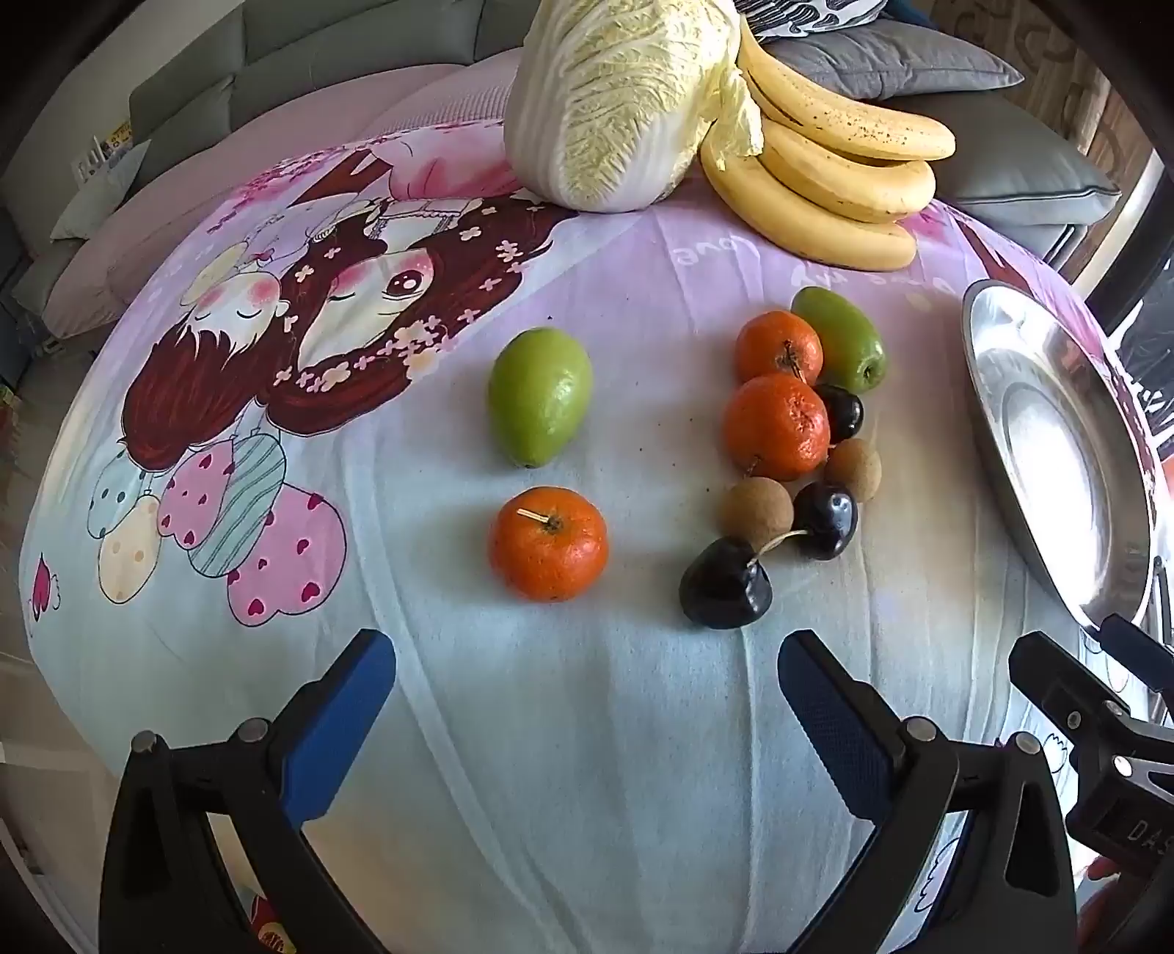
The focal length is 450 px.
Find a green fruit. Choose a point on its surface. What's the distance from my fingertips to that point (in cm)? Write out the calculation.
Where the fingertips would meet: at (584, 621), depth ≈ 13.1 cm
Green fruit: at (540, 382), depth ≈ 14.9 cm
Ahead = object depth − fingertip depth = 14.9 − 13.1 = 1.8 cm
Right of the fingertips ≈ -1.5 cm
Down from the fingertips ≈ -7.6 cm
Straight-line distance = √(ahead² + right² + down²) = √(1.8² + (-1.5)² + (-7.6)²) = 8.0 cm
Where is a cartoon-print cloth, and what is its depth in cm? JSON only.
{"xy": [275, 472], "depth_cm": 17.1}
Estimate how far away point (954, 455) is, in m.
0.166
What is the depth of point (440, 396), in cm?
18.2
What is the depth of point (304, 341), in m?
0.203
